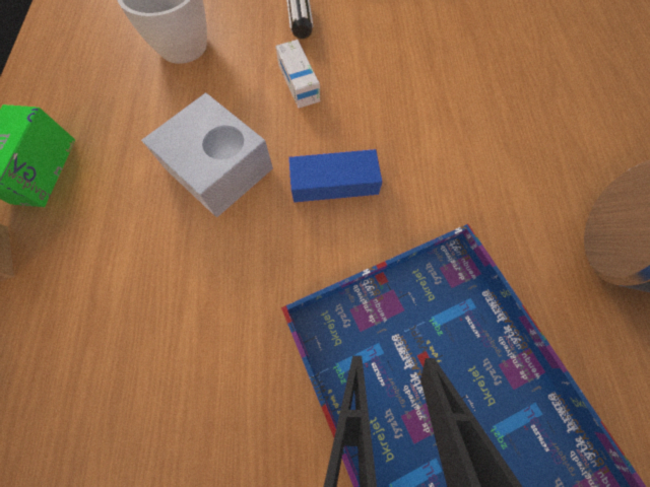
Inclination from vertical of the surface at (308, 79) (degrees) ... 88°
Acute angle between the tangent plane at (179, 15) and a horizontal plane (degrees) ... 89°
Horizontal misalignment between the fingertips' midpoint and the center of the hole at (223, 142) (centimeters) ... 17 cm
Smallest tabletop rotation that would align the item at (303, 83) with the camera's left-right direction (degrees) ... 69°
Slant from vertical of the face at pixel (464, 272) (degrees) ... 90°
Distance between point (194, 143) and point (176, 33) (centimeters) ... 11 cm
